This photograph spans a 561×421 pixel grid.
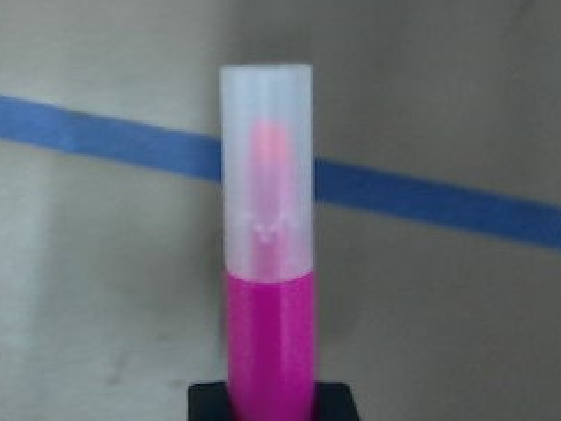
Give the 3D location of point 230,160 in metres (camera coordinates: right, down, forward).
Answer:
(-0.009, -0.009, 0.144)

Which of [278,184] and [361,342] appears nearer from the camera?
[278,184]

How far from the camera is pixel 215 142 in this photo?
7.67 inches

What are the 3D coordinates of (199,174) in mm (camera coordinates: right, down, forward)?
(-19, -9, 196)

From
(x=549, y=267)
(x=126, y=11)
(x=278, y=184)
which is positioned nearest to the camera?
(x=278, y=184)

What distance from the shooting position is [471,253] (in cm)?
20.5

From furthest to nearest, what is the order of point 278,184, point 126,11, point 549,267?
point 549,267 > point 126,11 > point 278,184

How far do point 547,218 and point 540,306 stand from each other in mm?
22

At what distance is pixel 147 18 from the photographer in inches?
7.38

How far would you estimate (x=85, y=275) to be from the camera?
0.199 meters

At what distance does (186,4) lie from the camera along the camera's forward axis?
7.38 inches

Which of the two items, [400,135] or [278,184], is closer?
[278,184]

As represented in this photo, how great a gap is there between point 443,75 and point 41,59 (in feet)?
0.308

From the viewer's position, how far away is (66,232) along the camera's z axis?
19.6 centimetres

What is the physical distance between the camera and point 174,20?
188 mm

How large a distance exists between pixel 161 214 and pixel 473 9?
8.7cm

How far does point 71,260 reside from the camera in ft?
0.649

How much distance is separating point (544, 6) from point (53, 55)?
0.114 meters

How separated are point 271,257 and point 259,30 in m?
0.069

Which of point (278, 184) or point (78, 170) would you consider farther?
point (78, 170)

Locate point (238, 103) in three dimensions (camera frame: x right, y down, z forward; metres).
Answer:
(-0.007, -0.018, 0.140)

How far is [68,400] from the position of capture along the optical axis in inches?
8.06

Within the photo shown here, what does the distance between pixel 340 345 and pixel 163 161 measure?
0.203ft
